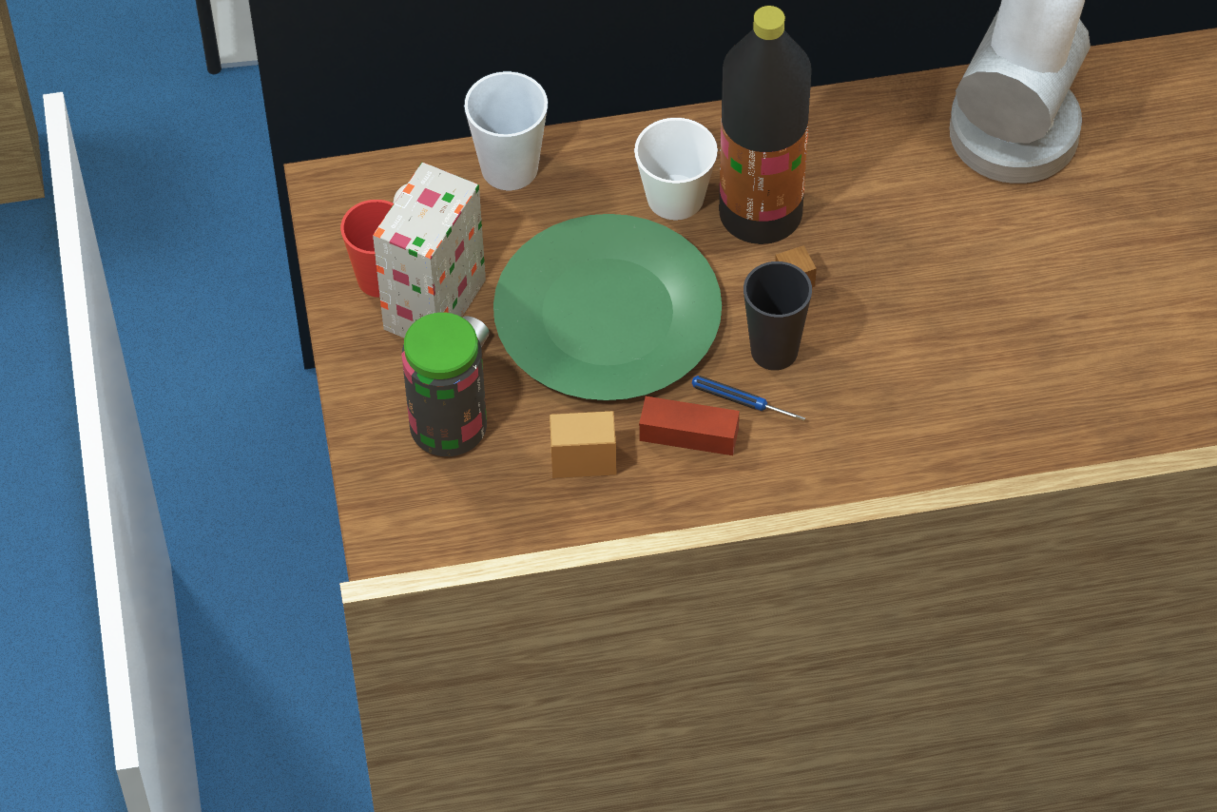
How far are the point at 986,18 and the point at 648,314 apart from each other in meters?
0.788

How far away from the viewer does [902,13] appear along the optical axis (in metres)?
4.005

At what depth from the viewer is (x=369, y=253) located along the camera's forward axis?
3417 mm

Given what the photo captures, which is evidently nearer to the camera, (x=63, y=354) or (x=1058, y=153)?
(x=1058, y=153)

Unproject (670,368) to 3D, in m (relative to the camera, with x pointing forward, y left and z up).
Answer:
(3.428, -0.063, 0.038)

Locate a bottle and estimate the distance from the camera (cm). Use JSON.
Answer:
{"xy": [763, 132], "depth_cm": 337.4}

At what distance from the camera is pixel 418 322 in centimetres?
329.3

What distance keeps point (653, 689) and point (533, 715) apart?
11.1 centimetres

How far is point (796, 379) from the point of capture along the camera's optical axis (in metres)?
3.434

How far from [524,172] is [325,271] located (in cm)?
23.3

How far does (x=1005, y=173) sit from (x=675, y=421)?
47.3 centimetres

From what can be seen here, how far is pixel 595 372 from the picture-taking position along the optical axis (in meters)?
3.432

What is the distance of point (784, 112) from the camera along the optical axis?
3.353 metres

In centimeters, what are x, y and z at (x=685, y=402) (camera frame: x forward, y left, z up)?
(338.2, -7.6, 0.3)

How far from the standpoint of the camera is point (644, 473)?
337.4 cm

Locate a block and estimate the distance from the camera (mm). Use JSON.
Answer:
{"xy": [583, 444], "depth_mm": 3323}

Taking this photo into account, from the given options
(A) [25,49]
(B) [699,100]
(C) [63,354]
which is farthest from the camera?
(A) [25,49]

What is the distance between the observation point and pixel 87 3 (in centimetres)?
473.9

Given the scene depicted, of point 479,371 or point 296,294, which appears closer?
point 479,371
